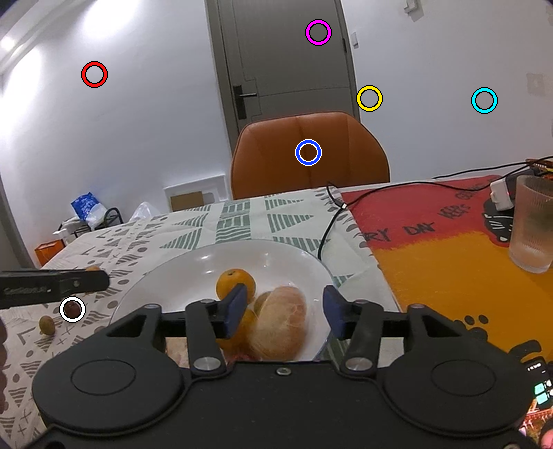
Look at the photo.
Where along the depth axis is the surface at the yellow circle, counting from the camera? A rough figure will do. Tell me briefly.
Approximately 1.34 metres.
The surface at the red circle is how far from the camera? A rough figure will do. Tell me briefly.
Maybe 1.24 metres.
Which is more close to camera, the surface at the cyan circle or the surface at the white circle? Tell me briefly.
That would be the surface at the white circle.
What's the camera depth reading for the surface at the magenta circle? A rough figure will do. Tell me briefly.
Around 1.31 metres.
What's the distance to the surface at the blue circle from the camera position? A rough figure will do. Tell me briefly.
0.77 metres from the camera.
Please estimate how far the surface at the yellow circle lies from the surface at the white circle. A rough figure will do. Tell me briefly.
Looks like 1.61 metres.
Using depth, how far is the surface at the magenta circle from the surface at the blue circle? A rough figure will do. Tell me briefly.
Estimated: 1.18 metres.
